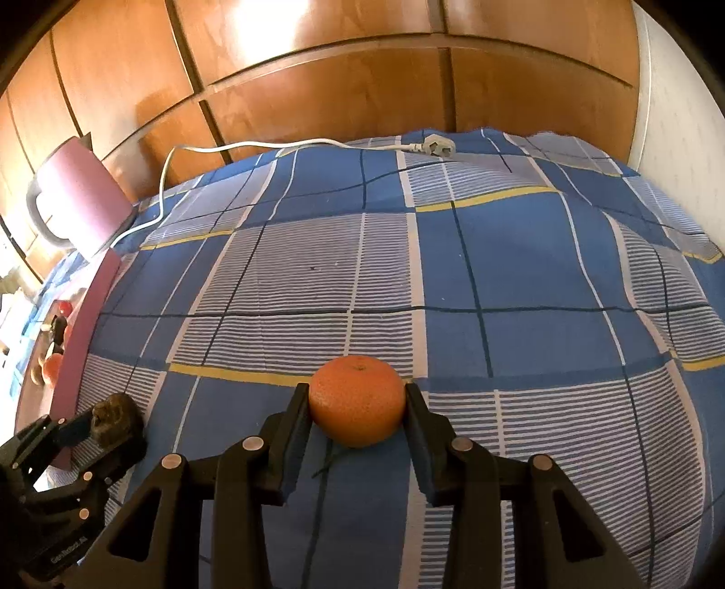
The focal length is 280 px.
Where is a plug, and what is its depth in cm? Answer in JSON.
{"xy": [435, 147], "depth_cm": 25.4}
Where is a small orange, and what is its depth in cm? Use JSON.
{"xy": [357, 401], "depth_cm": 9.7}
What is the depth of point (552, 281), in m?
0.15
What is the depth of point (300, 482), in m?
0.11
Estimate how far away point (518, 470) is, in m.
0.07
